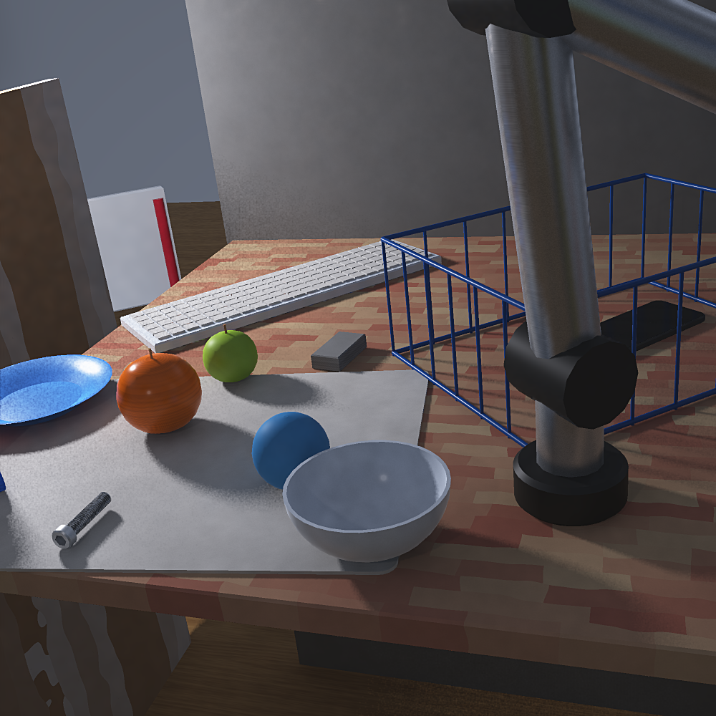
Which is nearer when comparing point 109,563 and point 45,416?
point 109,563

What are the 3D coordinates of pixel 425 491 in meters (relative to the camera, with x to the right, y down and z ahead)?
(0.053, 0.105, 0.699)

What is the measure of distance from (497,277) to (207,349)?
0.440 meters

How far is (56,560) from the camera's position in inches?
27.73

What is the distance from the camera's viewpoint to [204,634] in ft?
6.582

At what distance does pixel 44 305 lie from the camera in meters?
1.467

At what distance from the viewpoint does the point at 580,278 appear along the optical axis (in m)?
0.609

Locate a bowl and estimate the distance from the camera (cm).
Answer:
(368,498), 72.0 cm

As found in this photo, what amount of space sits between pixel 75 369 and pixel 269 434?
1.280 ft

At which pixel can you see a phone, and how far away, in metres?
(650,323), 0.986 metres

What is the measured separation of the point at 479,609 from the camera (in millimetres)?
605

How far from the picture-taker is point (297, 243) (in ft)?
4.743

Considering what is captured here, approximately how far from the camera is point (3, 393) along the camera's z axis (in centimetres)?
99.7

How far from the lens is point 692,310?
1.008 meters

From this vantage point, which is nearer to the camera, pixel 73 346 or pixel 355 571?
pixel 355 571

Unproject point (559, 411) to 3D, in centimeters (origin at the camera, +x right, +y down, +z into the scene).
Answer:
(14.5, 3.8, 63.9)

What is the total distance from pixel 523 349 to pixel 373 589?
0.209m

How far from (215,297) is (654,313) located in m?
0.566

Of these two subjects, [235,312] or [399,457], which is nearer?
[399,457]
